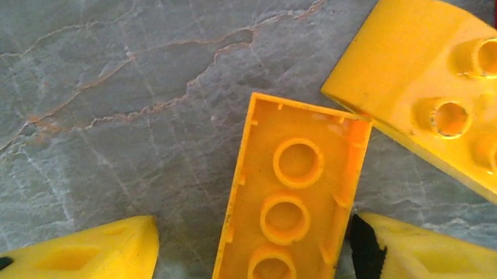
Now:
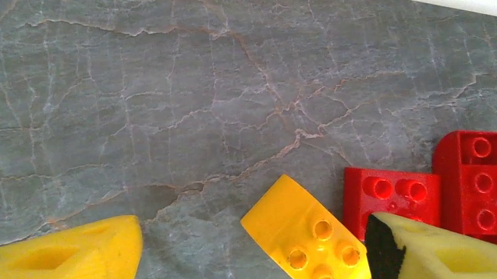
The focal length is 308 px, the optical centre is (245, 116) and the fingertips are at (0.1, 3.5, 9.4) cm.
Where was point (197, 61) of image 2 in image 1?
out of view
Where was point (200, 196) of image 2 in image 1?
[250, 52]
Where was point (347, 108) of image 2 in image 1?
out of view
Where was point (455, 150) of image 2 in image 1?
out of view
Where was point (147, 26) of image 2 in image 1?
out of view
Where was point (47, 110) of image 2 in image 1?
out of view
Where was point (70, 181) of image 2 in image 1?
[46, 56]
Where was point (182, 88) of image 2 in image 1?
out of view
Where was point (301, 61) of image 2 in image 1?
out of view
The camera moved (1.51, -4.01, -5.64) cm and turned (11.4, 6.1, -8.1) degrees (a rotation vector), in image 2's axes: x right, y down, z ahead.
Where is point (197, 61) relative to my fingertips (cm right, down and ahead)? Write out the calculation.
Match in image 1: out of view, so can't triangulate
Depth ≈ 15.7 cm
Right of the camera = (x - centre x) · depth / focal length = (197 - 245) · 15.7 / 308 = -2.4 cm
Down from the camera = (y - centre y) · depth / focal length = (61 - 116) · 15.7 / 308 = -2.8 cm
Offset = (right, down, depth) - fingertips = (-2.4, -2.8, 15.7) - (0.1, 3.5, 9.4) = (-2.5, -6.3, 6.3) cm
Between the fingers? no
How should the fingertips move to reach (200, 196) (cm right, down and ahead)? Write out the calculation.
Match in image 1: (250, 52)
Lens distortion: small
Without the rotation = (250, 52) rotated by (-11.4, -6.1, 8.1) degrees = (222, 113)
Shift in y = 113 - 196 = -83 px
Pixels from centre = 113 - 116 = -3 px
Depth = (focal length · move down - pixels from centre · move ahead) / shift = (308 · (-4.01) - (-3) · (-5.64)) / (-83) = (-1235.08 - 16.92) / (-83) = -1252 / (-83) = 15.1 cm
Right of the camera = (x - centre x) · depth / focal length = (200 - 245) · 15.1 / 308 = -2.2 cm
Down from the camera = (y - centre y) · depth / focal length = (196 - 116) · 15.1 / 308 = 3.9 cm
Offset = (right, down, depth) - fingertips = (-2.2, 3.9, 15.1) - (0.1, 3.5, 9.4) = (-2.3, 0.4, 5.7) cm
Between the fingers? no
